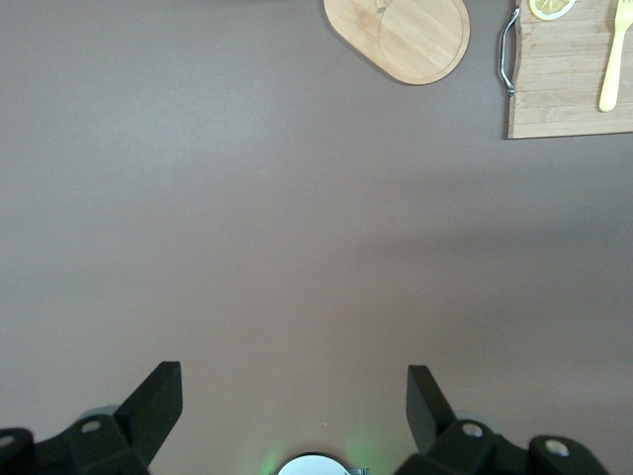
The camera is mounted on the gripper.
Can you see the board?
Yes.

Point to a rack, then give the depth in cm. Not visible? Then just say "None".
None

